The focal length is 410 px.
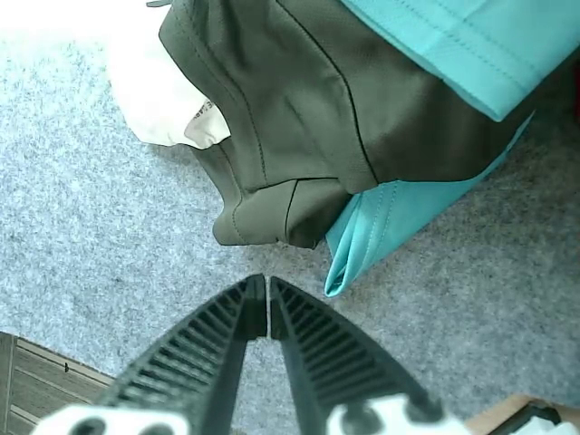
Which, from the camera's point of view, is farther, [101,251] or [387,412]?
[101,251]

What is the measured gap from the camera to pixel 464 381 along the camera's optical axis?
20.5 cm

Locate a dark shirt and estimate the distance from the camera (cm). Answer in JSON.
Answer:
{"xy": [299, 118], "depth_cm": 18.2}

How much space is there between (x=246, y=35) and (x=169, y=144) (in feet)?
0.275

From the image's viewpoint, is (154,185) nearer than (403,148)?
No

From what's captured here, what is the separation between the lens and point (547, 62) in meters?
0.122

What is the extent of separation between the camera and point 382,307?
216mm

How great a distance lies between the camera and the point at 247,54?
0.174 metres

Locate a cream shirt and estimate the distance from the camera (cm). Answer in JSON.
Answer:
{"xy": [155, 81], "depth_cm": 20.3}

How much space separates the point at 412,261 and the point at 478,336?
47 millimetres

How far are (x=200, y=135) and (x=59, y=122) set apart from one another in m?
0.116

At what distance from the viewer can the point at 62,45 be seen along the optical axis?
0.264 meters

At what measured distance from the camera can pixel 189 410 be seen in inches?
3.09

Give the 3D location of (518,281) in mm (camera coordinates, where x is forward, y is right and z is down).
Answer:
(196, 112, 32)

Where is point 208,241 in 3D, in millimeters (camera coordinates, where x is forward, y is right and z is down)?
(248, -44, 17)

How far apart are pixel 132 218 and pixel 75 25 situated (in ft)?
0.413

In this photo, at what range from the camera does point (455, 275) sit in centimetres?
20.4

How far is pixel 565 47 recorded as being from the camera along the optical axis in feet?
0.400
